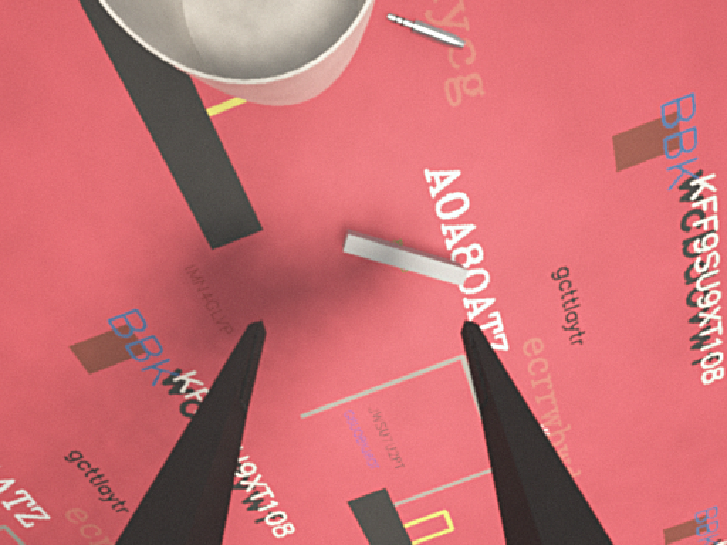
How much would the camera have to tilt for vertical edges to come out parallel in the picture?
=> 72 degrees
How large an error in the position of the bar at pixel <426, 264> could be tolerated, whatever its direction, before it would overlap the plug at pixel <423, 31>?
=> 11 centimeters
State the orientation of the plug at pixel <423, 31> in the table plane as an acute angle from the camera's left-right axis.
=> 17 degrees
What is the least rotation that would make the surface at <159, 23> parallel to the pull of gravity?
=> 3 degrees
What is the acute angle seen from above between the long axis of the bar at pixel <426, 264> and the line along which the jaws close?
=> 18 degrees
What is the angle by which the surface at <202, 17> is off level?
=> 0 degrees
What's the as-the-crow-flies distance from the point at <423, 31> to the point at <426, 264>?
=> 12 centimeters
